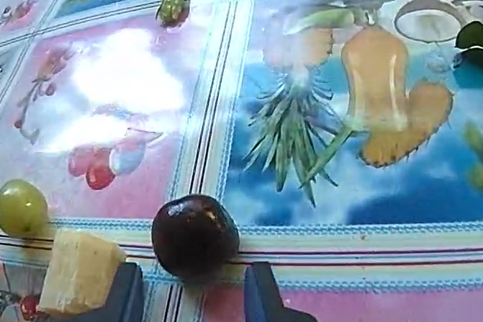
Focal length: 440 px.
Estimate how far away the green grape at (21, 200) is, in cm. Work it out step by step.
Real span ≈ 2.4 cm
Endpoints: (21, 179), (21, 237)
Span in the image = 237 - 179 = 58 px
Distance = focal length · real span / span in the image = 440 · 2.4 / 58 = 18.2 cm
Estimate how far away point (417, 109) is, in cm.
14.9
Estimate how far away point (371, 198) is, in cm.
13.9
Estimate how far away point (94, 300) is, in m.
0.134
